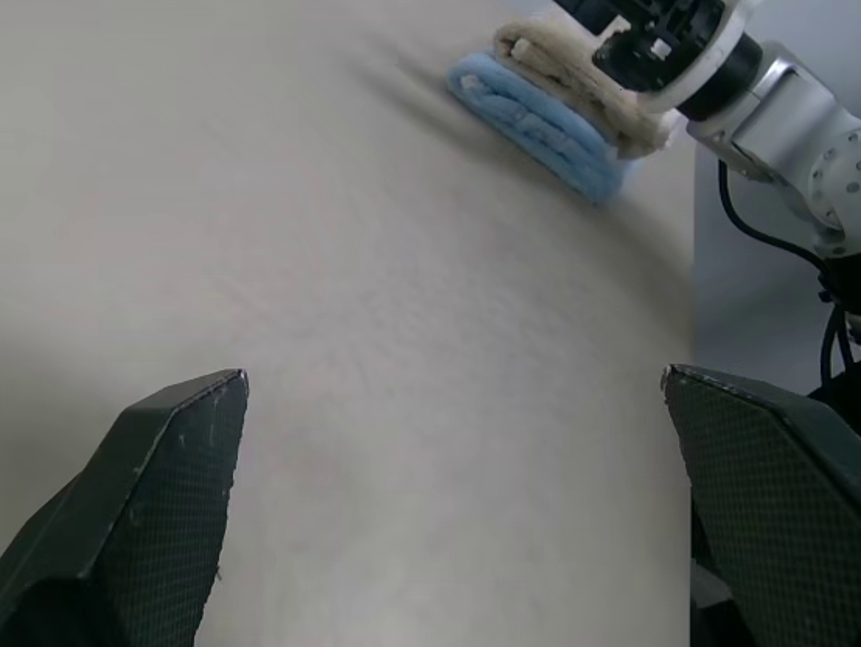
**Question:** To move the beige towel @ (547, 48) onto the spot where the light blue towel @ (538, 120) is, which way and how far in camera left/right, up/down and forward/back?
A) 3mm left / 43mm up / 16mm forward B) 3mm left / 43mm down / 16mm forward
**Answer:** B)

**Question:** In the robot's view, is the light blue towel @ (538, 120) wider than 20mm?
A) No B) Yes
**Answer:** B)

